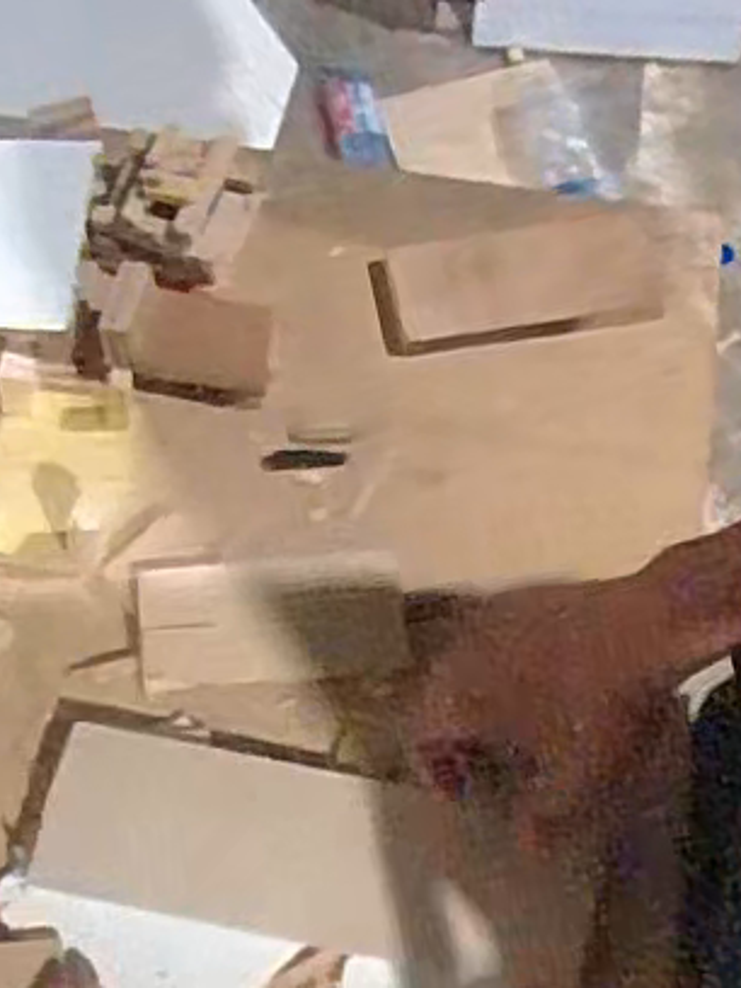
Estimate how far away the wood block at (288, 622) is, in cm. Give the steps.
Edges: (135, 632), (403, 610)
True span ≈ 13.9 cm
Apparent span = √((403 - 135)² + (632 - 610)²) = 269 px
Focal length ≈ 1350 px
Depth = focal length × true span / apparent span = 1350 × 13.9 / 269 = 69.8 cm
